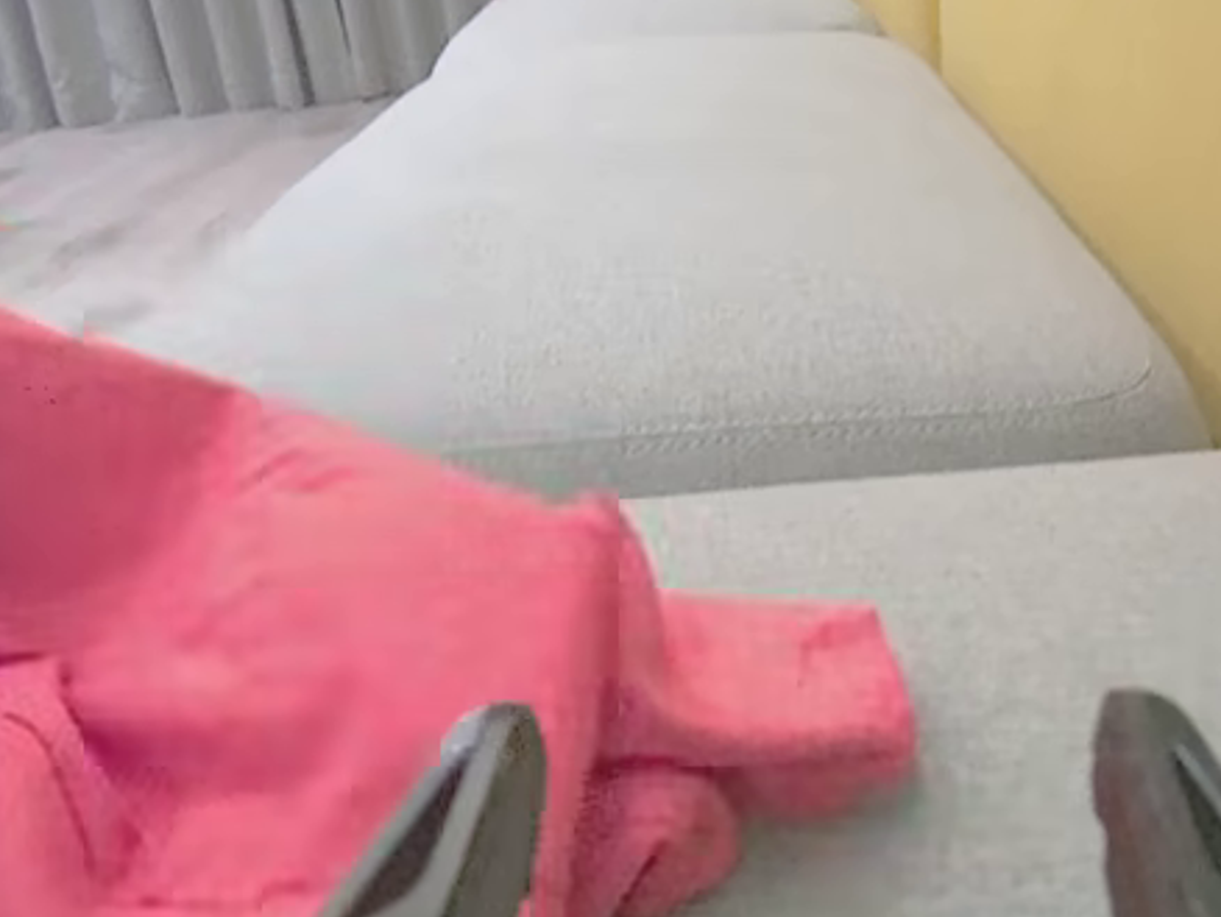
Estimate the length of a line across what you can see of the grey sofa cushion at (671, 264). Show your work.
True span ≈ 47.4 cm
Edges: (188, 304), (1068, 232)
Span in pixels = √((1068 − 188)² + (304 − 232)²) = 883 px
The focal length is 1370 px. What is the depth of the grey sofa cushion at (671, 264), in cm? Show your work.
Depth = focal length × true span / span in pixels = 1370 × 47.4 / 883 = 73.5 cm
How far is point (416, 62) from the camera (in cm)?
342.8
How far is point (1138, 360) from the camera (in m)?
0.62
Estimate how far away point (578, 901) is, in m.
0.22
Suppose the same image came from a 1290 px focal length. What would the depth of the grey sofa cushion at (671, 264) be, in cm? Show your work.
Depth = focal length × true span / span in pixels = 1290 × 47.4 / 883 = 69.2 cm
